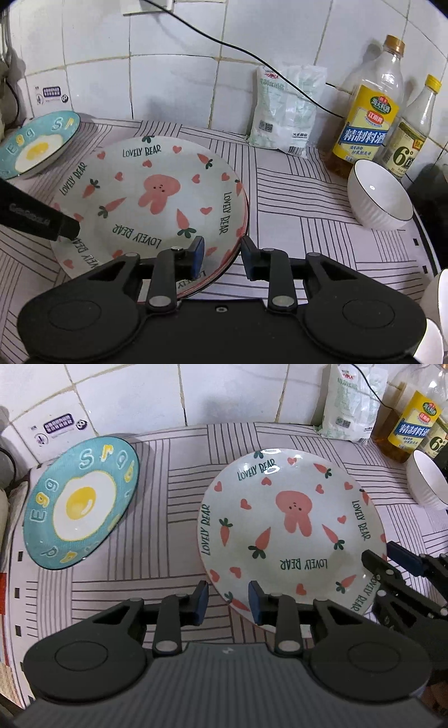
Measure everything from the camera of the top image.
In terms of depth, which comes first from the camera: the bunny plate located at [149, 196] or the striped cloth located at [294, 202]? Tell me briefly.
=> The bunny plate is the nearer one.
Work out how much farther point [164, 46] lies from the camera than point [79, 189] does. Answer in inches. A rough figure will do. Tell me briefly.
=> Depth difference is 3 inches.
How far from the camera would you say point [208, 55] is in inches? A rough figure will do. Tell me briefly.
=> About 11 inches from the camera.
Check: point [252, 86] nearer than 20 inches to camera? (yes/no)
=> yes
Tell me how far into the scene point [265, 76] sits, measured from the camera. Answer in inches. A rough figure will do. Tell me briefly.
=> Approximately 10 inches.
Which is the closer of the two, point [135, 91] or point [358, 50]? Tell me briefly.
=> Point [358, 50] is nearer.
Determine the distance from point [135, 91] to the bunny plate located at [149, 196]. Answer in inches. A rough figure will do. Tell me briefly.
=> They're about 9 inches apart.
